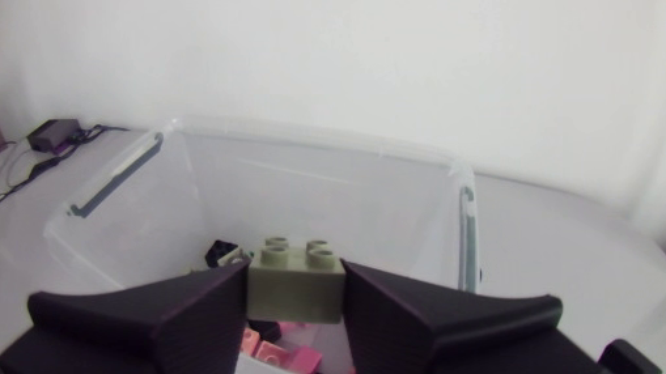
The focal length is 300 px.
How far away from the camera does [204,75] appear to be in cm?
50.8

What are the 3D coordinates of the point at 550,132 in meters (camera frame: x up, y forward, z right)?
(0.095, 0.419, 0.389)

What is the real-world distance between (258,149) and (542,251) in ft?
1.352

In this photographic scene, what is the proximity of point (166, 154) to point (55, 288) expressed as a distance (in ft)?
0.967

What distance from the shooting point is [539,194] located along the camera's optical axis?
0.457 metres

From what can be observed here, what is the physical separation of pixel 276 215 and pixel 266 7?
1.119 ft

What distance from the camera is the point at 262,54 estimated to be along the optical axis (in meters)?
0.463

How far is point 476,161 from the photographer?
498 mm

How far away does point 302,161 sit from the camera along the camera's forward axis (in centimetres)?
25.1

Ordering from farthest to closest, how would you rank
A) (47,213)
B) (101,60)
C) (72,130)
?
(72,130) > (101,60) > (47,213)

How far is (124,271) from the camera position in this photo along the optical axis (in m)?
0.226

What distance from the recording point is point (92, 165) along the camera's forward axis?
51.5 cm

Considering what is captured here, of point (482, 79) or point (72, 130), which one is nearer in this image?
point (482, 79)

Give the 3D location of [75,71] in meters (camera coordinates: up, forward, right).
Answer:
(0.334, 0.551, -0.708)

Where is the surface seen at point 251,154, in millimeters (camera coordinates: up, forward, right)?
(29, 262, -73)

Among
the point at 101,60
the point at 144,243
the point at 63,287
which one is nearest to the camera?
the point at 144,243

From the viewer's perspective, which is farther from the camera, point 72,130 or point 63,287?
point 72,130

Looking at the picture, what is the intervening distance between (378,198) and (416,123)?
28.3 cm

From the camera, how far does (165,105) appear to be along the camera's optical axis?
22.49 inches

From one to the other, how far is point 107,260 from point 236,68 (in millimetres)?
402

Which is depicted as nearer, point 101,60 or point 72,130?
point 101,60

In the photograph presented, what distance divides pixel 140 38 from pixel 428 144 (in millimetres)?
615

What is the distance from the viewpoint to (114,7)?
42.6 centimetres
